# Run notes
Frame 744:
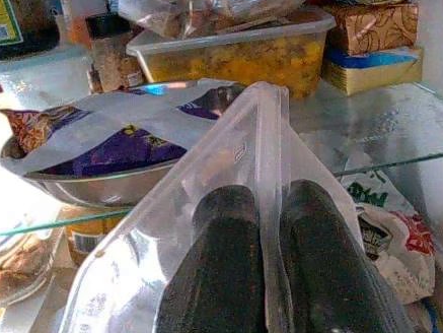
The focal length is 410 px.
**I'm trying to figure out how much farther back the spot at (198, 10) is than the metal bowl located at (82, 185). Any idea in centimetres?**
Approx. 13.9 centimeters

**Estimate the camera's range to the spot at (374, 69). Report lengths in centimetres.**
Approx. 37.2 centimeters

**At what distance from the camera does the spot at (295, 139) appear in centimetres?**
Approx. 11.9 centimeters

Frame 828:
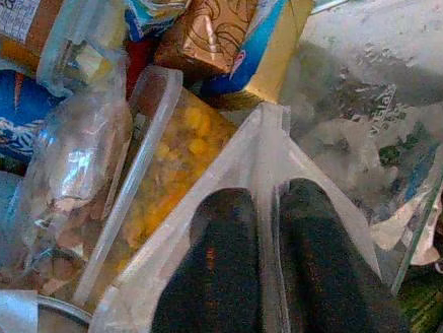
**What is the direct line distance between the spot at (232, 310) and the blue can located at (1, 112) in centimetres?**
Approx. 32.9 centimeters

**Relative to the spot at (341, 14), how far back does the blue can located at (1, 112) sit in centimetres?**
Approx. 9.5 centimeters

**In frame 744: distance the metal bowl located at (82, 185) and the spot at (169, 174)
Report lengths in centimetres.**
Approx. 6.3 centimeters

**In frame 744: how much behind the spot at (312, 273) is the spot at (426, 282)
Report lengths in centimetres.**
Approx. 25.3 centimeters

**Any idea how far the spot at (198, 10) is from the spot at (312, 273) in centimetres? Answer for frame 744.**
Approx. 31.4 centimeters

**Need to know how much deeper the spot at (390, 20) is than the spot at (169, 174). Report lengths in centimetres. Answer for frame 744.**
Approx. 20.5 centimeters

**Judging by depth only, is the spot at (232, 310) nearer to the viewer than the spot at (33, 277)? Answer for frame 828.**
Yes

